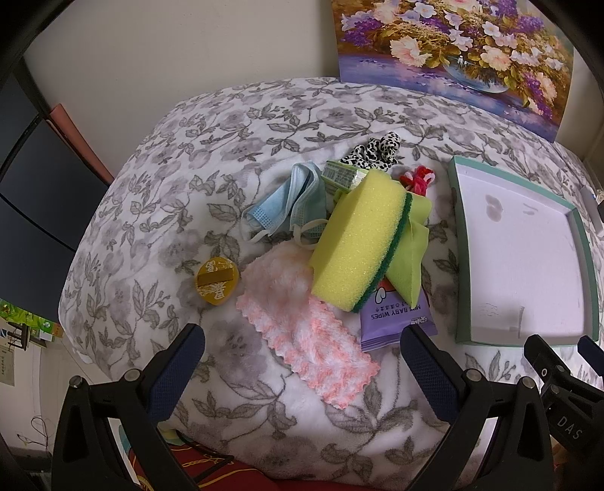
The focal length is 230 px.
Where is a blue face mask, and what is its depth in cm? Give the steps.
Position in the image: (298, 198)
Edges: (258, 202), (325, 200)
Apparent size = sqrt((325 - 258)^2 + (202 - 200)^2) = 67 px
Real size: about 7.3 cm
Depth = focal length * real size / apparent size = 230 * 7.3 / 67 = 25.1 cm
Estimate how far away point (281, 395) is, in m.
0.191
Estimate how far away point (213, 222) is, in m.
0.287
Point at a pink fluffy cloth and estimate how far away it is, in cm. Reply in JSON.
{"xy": [301, 326], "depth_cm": 18.4}
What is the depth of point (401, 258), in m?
0.168
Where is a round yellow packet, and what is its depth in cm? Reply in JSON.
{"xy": [217, 278], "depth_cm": 23.1}
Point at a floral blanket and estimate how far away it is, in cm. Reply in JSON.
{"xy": [225, 147], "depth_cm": 35.4}
